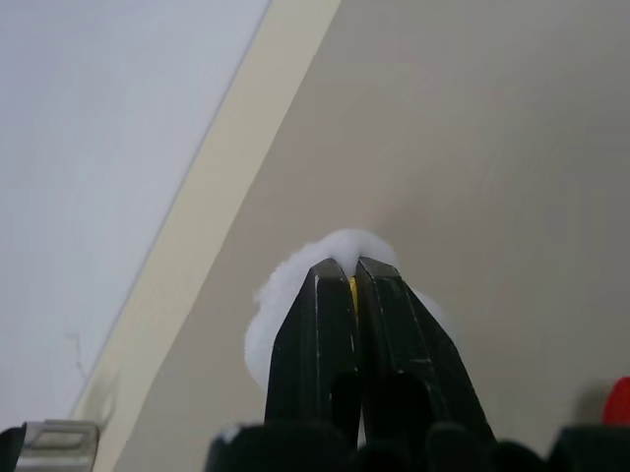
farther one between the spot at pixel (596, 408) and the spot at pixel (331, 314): the spot at pixel (596, 408)
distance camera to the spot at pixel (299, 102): 30.2 cm
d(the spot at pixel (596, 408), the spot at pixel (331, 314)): 8.6 cm
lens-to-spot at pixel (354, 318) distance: 7.0 cm
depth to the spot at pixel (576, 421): 10.4 cm
